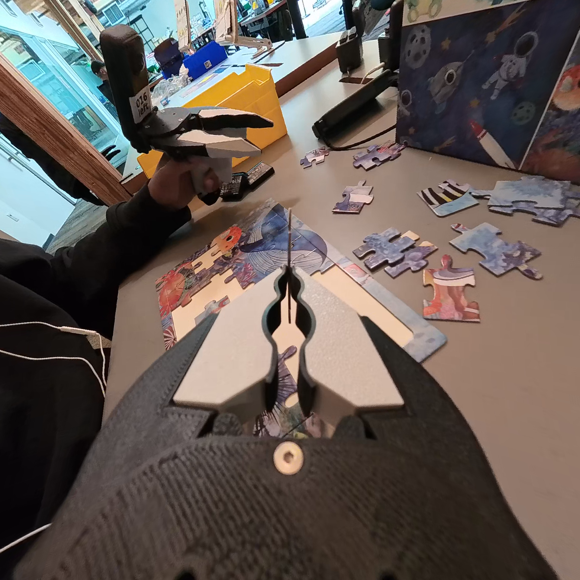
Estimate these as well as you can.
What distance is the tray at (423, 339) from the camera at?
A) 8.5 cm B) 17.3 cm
B)
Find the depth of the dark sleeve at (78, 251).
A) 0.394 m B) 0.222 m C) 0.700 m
A)
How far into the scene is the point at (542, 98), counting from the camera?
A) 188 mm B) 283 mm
A)
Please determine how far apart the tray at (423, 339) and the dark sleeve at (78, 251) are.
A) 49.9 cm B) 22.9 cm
A)
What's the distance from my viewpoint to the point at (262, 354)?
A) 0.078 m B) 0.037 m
A)
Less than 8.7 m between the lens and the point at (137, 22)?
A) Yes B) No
A)
